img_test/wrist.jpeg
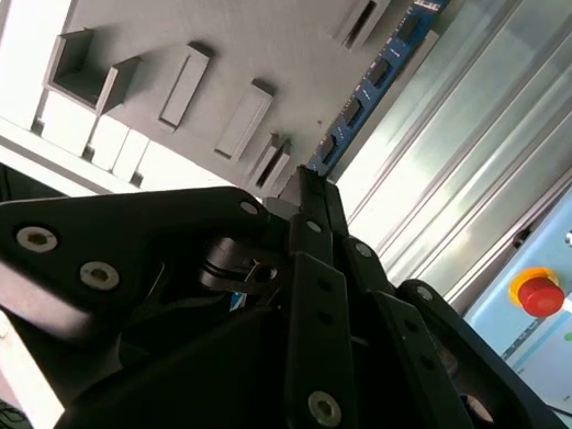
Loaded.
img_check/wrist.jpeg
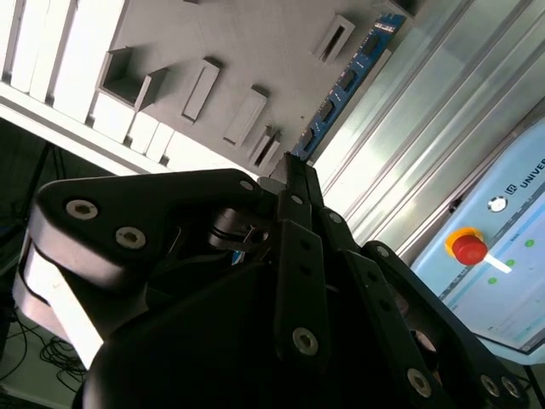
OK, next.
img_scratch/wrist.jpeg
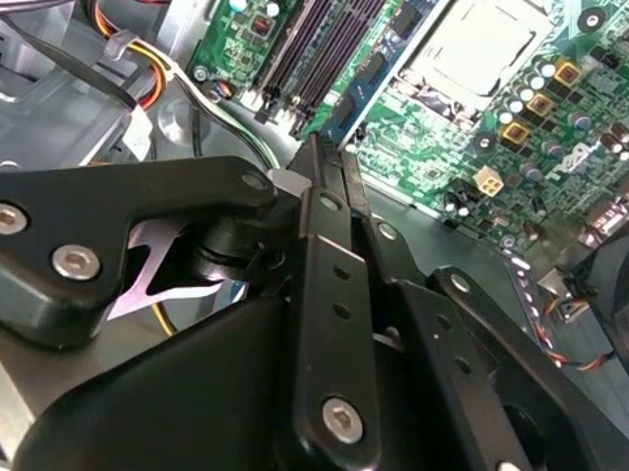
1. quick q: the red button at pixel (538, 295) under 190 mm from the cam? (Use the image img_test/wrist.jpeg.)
no
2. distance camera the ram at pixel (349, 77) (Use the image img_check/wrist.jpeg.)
approx. 168 mm
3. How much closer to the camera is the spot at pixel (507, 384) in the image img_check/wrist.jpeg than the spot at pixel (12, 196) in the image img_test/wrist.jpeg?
1123 mm
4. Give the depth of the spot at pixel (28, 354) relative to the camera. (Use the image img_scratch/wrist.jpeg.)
approx. 69 mm
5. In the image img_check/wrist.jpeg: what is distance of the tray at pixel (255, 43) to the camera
approx. 283 mm
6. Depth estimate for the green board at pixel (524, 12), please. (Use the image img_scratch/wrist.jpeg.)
approx. 235 mm
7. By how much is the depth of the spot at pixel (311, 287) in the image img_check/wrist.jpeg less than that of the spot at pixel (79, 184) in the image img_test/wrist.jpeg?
257 mm
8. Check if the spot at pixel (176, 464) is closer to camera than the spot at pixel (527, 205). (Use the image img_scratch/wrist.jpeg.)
yes
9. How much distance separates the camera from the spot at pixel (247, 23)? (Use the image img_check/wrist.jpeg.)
approx. 275 mm
